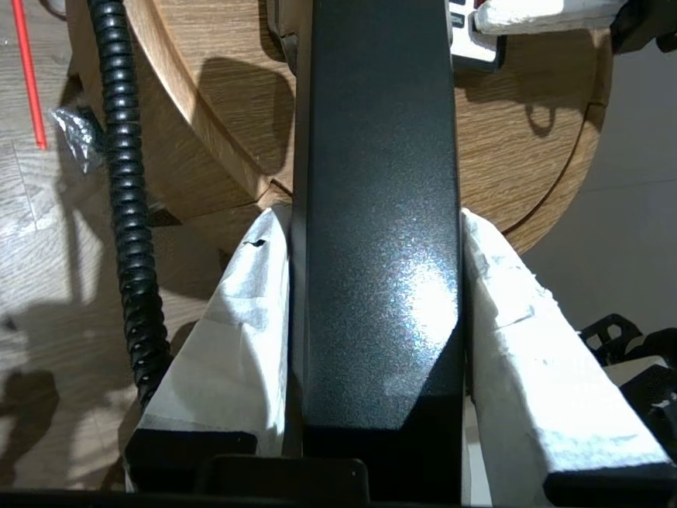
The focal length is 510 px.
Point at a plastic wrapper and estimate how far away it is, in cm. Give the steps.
Pixel: (73, 117)
Opposite edges: (69, 105), (99, 166)
Size in pixels = √((99 − 69)² + (166 − 105)²) = 68 px
Actual size ≈ 11.5 cm
Distance = focal length × actual size ÷ size in pixels = 510 × 11.5 ÷ 68 = 86.2 cm
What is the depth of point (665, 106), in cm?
81.7
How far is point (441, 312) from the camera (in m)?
0.094
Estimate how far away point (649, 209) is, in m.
0.867
